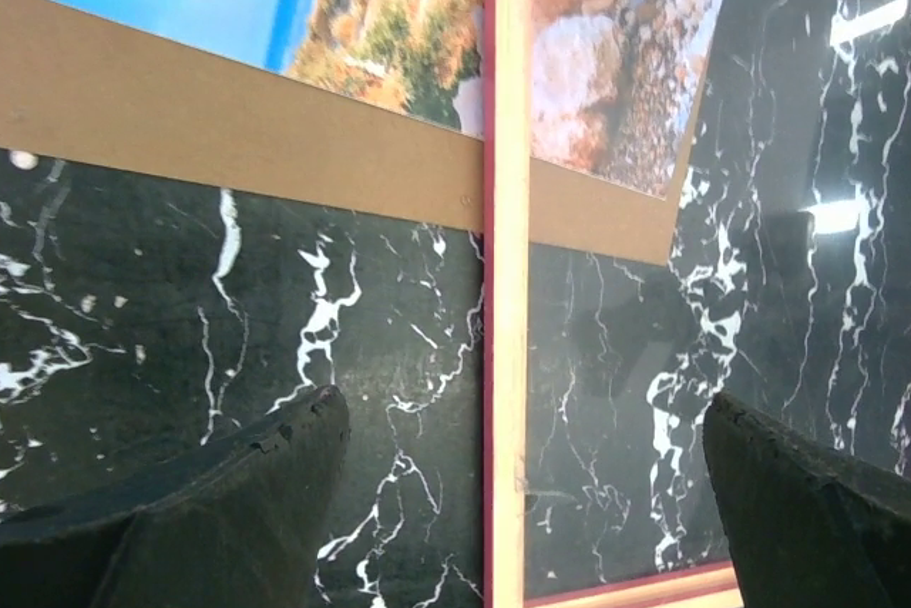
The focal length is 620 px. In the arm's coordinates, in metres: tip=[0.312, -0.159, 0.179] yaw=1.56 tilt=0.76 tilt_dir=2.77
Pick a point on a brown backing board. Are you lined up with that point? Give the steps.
Brown backing board: at (73, 87)
Spot straight below the gripper: (423, 309)
Offset right in the picture ≈ -0.136 m
Offset up in the picture ≈ 0.095 m
Picture right, in the arm's axes = (cos(yaw), sin(yaw)) = (cos(1.56), sin(1.56)) = (0.011, 1.000)
Picture up, in the arm's axes = (-sin(yaw), cos(yaw)) = (-1.000, 0.011)
Move = offset right × picture right + offset up × picture up = -0.136 × (0.011, 1.000) + 0.095 × (-1.000, 0.011) = (-0.096, -0.135) m
Target = tip + move = (0.312, -0.159) + (-0.096, -0.135) = (0.216, -0.294) m
Distance to move = √((-0.096)² + (-0.135)²) = 0.166 m
Lined up (within 0.02 m)? 0.166 ≥ 0.02, so no
